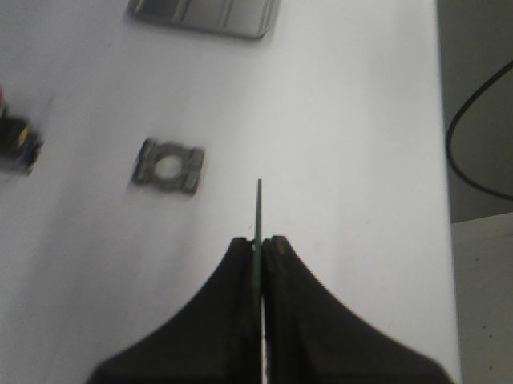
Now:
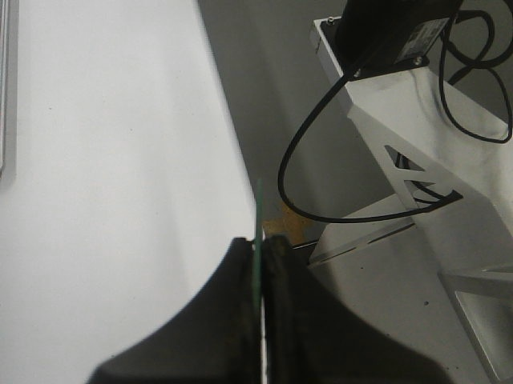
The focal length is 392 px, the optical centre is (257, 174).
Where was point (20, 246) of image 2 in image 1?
[265, 89]
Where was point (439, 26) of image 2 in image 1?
out of view
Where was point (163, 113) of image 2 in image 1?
[381, 32]
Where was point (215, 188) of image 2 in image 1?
[411, 96]
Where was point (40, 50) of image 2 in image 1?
out of view
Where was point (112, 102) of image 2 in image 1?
[344, 14]
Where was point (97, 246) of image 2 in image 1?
[315, 106]
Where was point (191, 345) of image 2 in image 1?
on the gripper
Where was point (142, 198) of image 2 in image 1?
[353, 86]
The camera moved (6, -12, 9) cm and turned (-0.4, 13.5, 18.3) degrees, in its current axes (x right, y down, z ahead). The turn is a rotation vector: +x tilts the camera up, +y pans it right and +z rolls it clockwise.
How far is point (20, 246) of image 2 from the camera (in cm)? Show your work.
Match in image 1: (265, 89)
Lens distortion: small
Corrected for the turn = (265, 89) rotated by (0.4, -13.5, -18.3) degrees = (144, 100)
Parallax in y = 100 − 246 = -146 px
Pixels from centre = 100 − 174 = -74 px
Depth = (focal length × move down − pixels from centre × move ahead) ÷ parallax = (392 × (-12) − (-74) × 9) ÷ (-146) = (-4704 − (-666)) ÷ (-146) = -4038 ÷ (-146) = 27.7 cm
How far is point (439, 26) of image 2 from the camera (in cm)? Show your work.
Match in image 1: out of view, so can't triangulate
Estimated depth ≈ 35.0 cm
